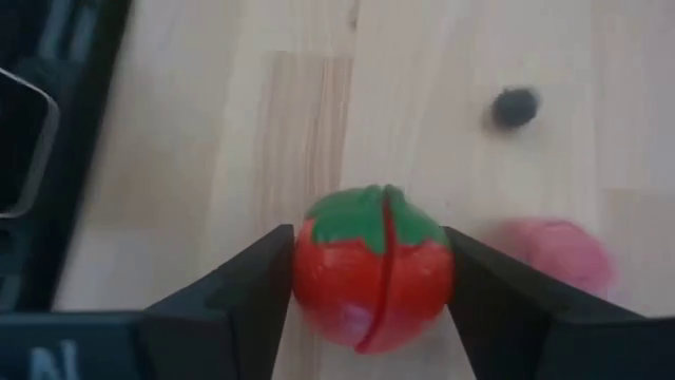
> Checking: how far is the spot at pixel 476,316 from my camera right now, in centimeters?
About 8.1 cm.
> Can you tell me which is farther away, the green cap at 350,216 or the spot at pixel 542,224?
The spot at pixel 542,224.
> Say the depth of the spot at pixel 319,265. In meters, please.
About 0.088 m.
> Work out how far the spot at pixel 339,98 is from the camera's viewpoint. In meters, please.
About 0.129 m.
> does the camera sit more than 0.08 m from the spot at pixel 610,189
Yes.
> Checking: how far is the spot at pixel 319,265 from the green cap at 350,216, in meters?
About 0.016 m.
